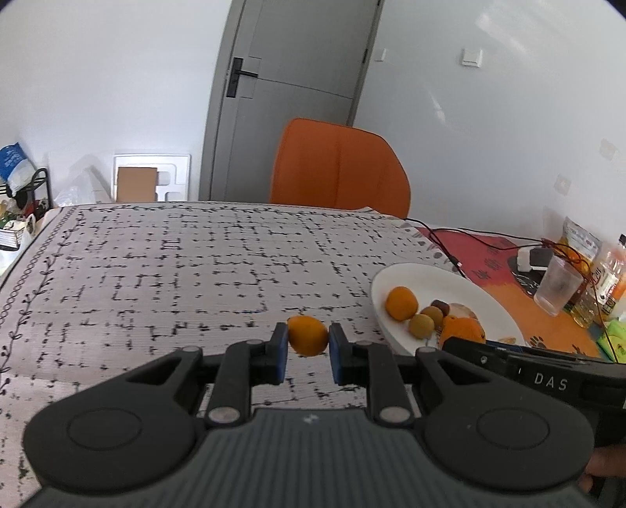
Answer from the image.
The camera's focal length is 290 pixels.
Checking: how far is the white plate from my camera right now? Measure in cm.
36.2 centimetres
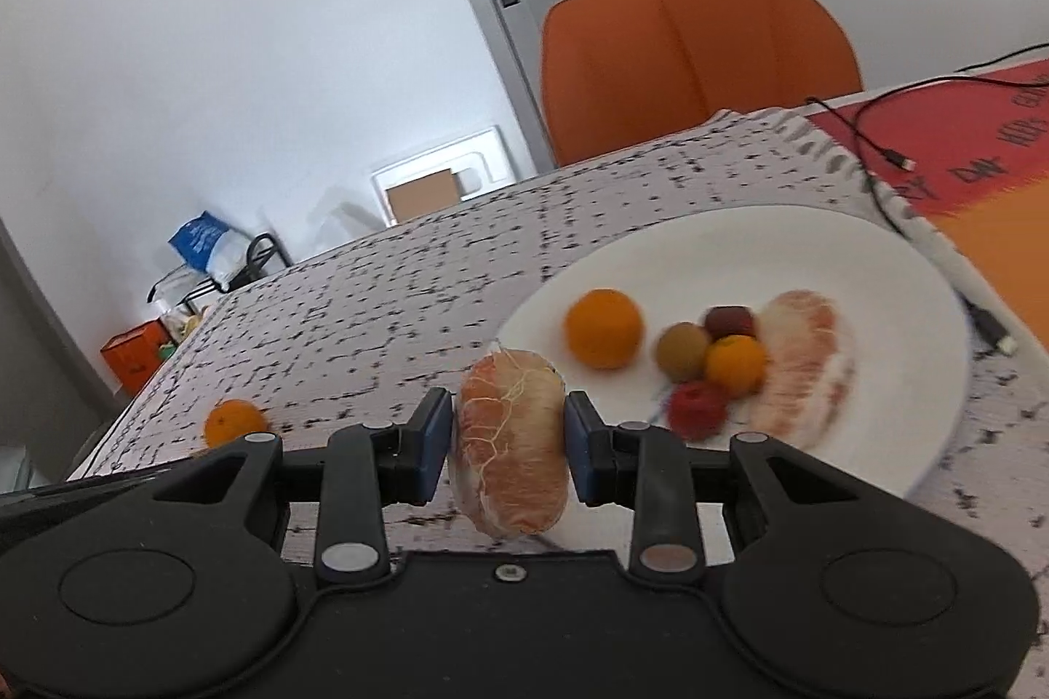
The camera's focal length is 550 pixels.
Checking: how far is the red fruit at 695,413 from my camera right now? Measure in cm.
19.2 centimetres
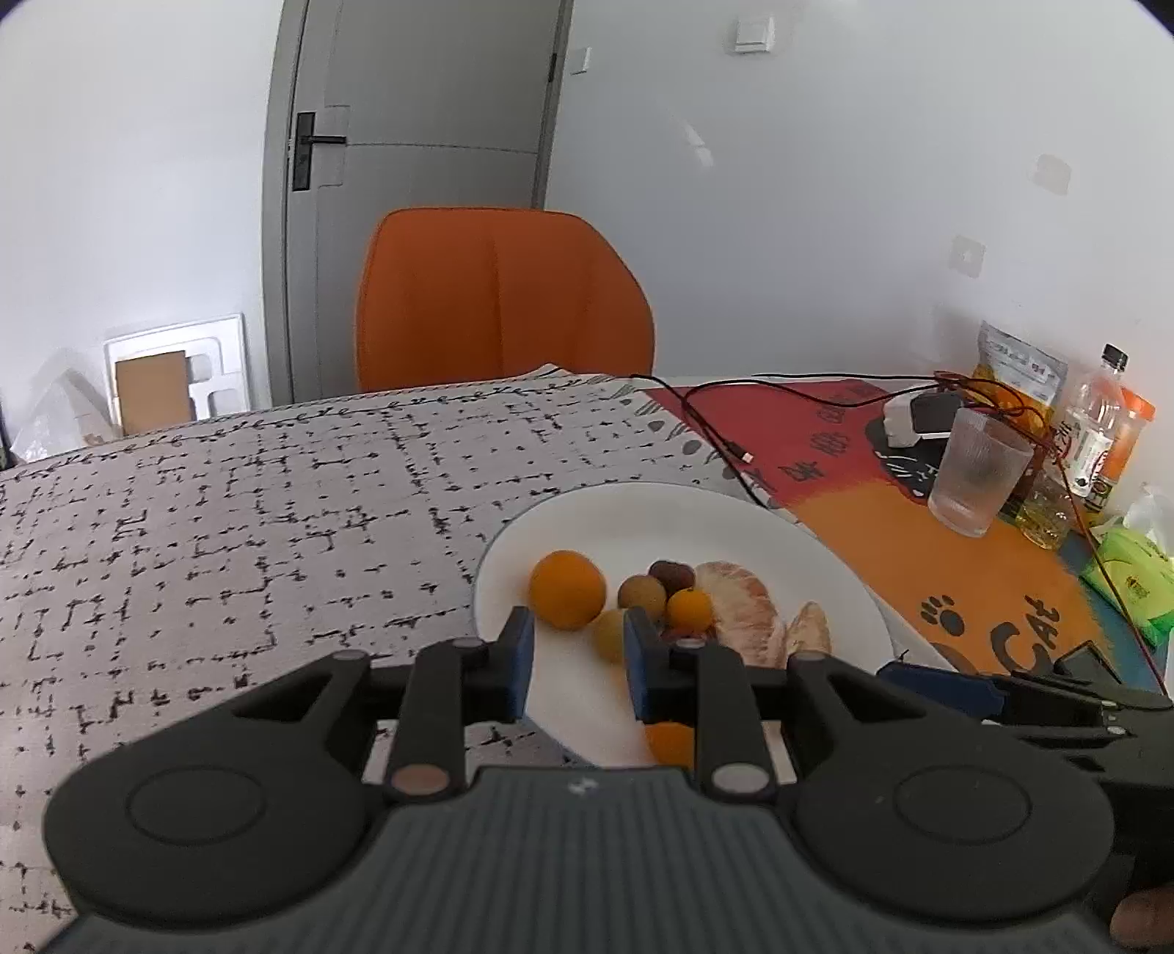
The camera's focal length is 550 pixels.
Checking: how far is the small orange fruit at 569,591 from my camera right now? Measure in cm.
25.0 centimetres
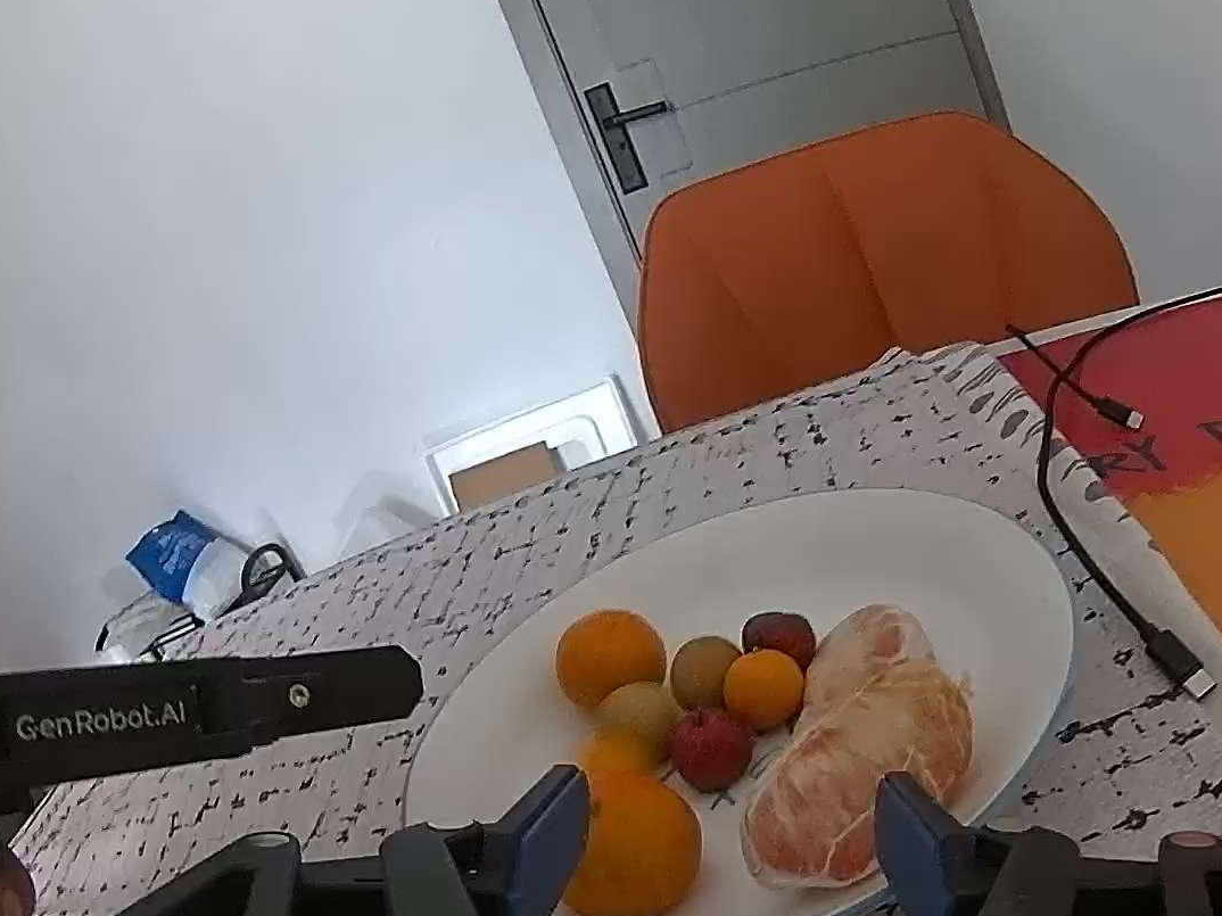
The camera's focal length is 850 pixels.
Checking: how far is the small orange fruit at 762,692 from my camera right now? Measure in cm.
25.2 centimetres
